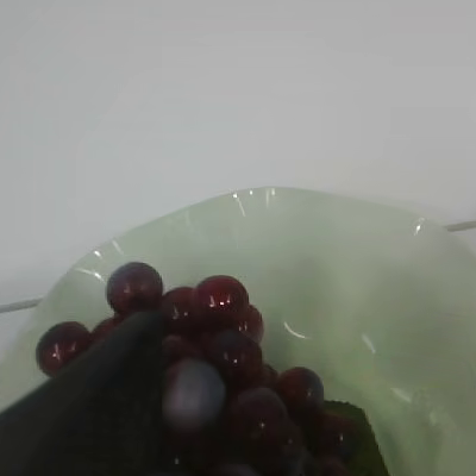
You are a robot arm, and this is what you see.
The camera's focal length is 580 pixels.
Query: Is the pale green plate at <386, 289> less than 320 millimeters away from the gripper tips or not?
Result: yes
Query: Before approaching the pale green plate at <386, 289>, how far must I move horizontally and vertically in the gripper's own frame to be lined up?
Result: right 28 millimeters, then down 56 millimeters
